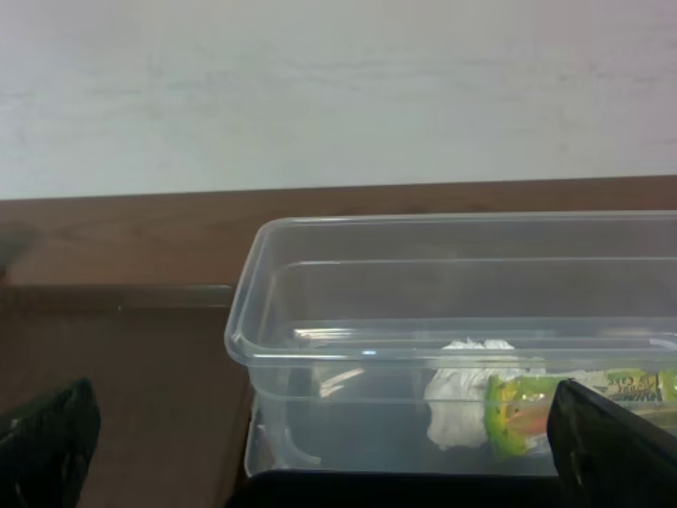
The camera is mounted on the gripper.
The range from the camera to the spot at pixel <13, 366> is 34.4 centimeters.
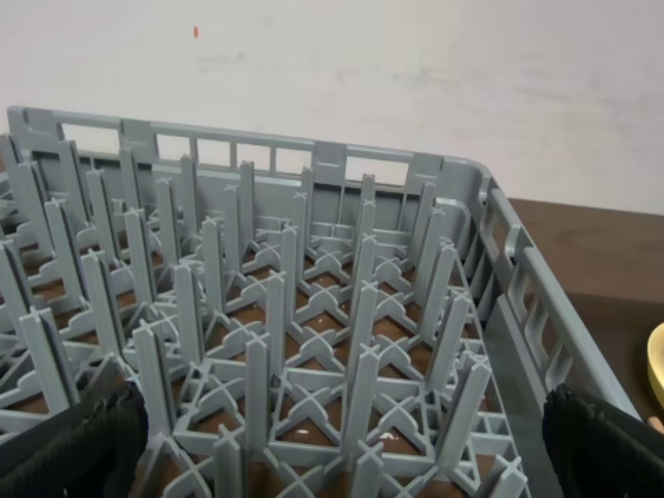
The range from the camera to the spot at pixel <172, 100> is 57.0 centimeters.
